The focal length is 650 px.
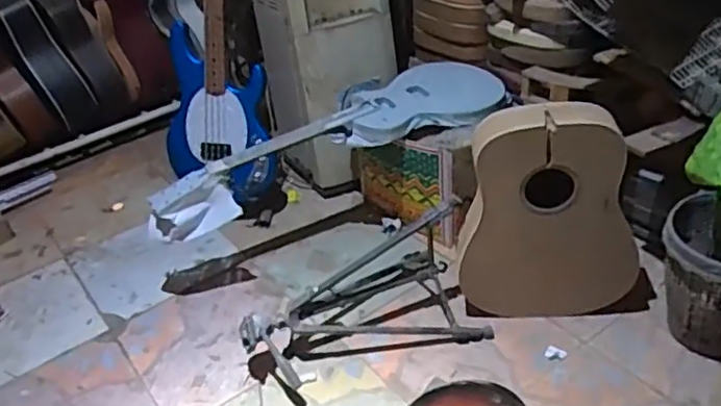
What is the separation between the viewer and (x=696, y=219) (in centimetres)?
141.7

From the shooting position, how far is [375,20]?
1801mm

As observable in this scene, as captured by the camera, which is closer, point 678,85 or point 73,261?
point 678,85

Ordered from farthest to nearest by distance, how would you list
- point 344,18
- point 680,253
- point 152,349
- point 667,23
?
point 344,18, point 152,349, point 667,23, point 680,253

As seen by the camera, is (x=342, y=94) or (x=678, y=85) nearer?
(x=678, y=85)

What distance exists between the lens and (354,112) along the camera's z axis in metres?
1.628

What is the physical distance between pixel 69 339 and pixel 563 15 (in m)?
1.455

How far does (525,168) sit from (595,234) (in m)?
0.221

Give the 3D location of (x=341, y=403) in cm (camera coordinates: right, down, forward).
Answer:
(-4.1, 42.2, 137.4)

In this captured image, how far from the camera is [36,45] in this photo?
7.002ft

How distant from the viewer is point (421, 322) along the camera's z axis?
1518 mm

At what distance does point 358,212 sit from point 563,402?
2.606 feet

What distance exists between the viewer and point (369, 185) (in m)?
1.836

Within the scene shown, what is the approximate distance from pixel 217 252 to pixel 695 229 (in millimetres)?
1201

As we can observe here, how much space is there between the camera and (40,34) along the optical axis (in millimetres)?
2135

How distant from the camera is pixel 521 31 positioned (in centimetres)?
170.4

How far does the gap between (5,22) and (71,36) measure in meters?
0.193

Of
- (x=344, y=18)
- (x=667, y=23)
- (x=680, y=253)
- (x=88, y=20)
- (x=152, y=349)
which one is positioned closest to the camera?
(x=680, y=253)

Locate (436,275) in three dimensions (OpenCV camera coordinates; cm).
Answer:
(17.6, 16.8, 151.9)

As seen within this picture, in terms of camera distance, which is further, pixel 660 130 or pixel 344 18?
pixel 344 18

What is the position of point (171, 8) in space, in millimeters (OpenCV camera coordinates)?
(-674, -692, 2325)

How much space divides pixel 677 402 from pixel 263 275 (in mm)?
1001

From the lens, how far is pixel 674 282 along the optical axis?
133.7cm
